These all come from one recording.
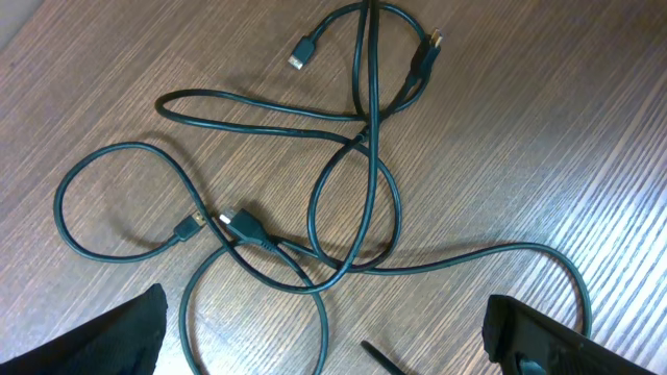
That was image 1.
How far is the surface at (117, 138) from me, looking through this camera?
31.0 centimetres.
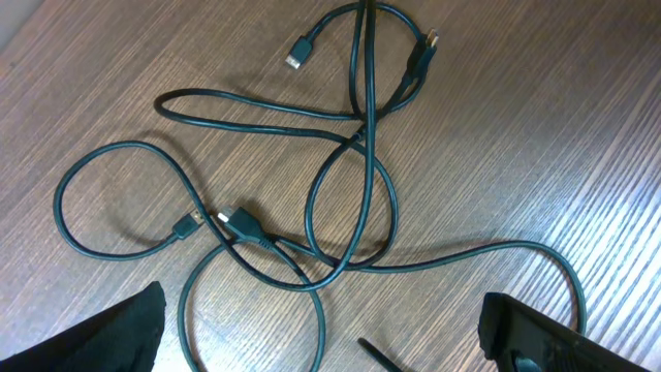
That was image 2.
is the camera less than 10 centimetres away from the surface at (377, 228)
No.
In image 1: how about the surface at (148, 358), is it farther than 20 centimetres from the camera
No.
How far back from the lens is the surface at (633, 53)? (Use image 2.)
29.2 centimetres.
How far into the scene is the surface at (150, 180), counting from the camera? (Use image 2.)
30.3 centimetres.
